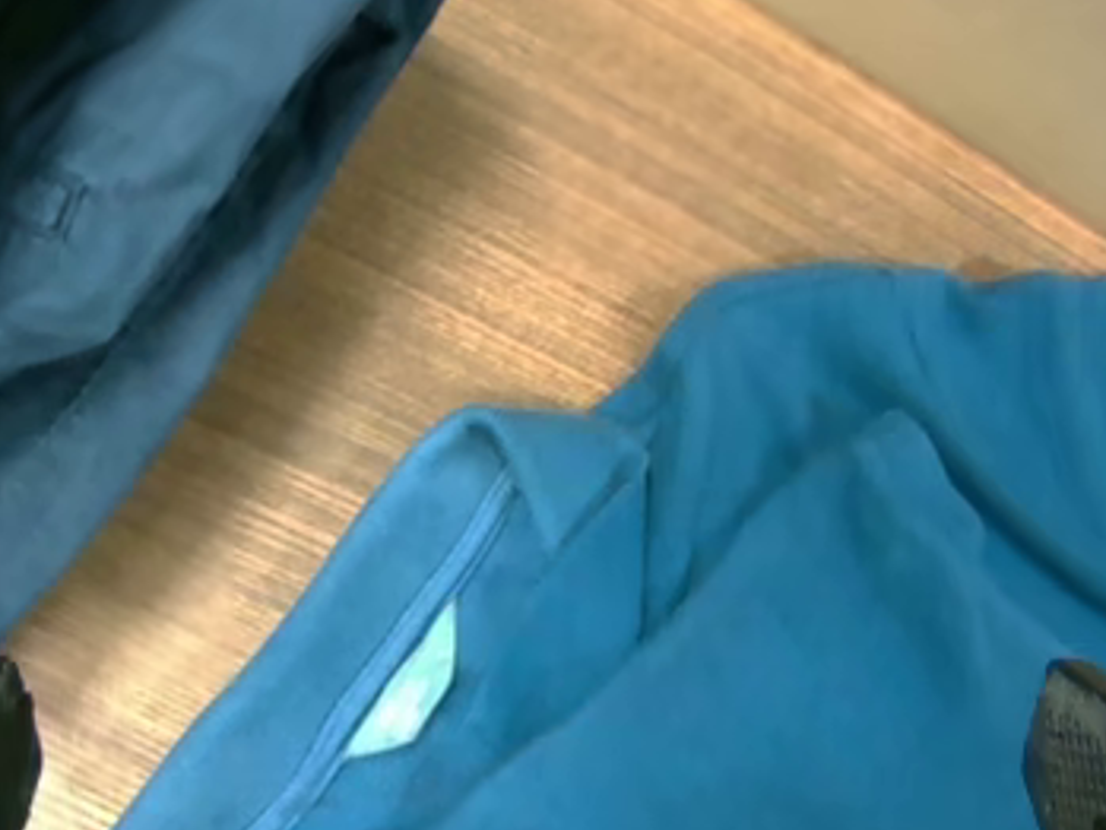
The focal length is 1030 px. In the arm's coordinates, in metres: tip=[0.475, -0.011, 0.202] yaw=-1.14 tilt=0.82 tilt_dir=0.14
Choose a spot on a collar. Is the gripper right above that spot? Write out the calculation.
Collar: at (356, 606)
Where the gripper would land: (312, 692)
Error right in the image ≈ 0.010 m
Error up in the image ≈ 0.023 m
Image right, in the arm's axes = (cos(yaw), sin(yaw)) = (cos(-1.14), sin(-1.14)) = (0.418, -0.909)
Image up, in the arm's axes = (-sin(yaw), cos(yaw)) = (0.909, 0.418)
Move = error right × image right + error up × image up = 0.010 × (0.418, -0.909) + 0.023 × (0.909, 0.418) = (0.025, 0.001) m
New position = tip + move = (0.475, -0.011) + (0.025, 0.001) = (0.500, -0.010) m
Distance to move = √(0.025² + 0.001²) = 0.025 m
Lined up (within 0.02 m)? 0.025 ≥ 0.02, so no
